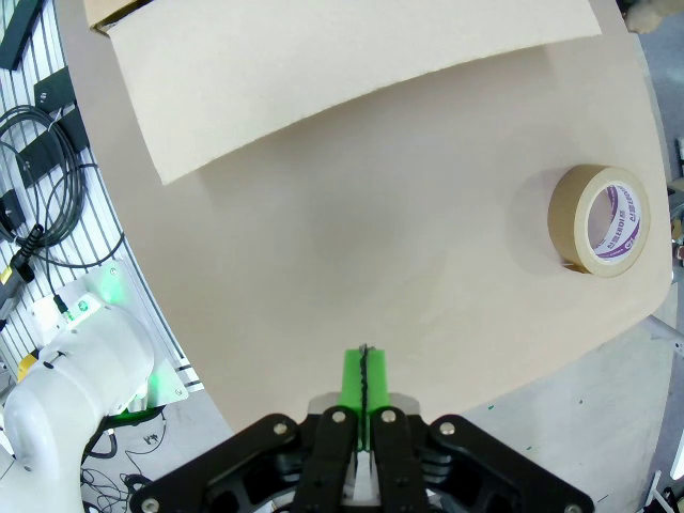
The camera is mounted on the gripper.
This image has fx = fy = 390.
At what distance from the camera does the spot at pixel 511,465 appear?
8.1 cm
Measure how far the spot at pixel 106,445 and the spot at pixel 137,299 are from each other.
136.1 cm
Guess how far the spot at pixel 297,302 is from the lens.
36.1 cm
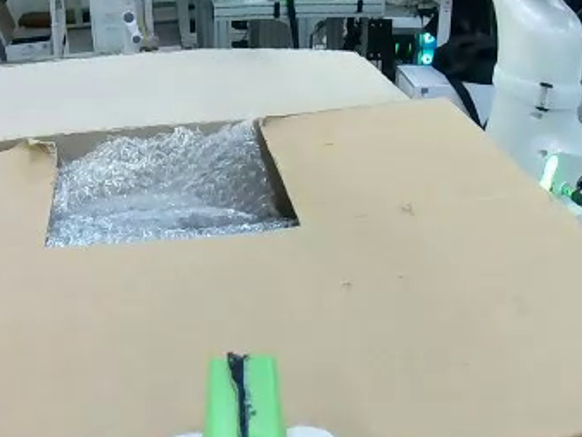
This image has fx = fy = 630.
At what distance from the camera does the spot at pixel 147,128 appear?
34.1 cm
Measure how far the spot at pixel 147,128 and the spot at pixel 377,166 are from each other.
13.1 cm
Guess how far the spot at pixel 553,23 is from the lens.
64.7 cm
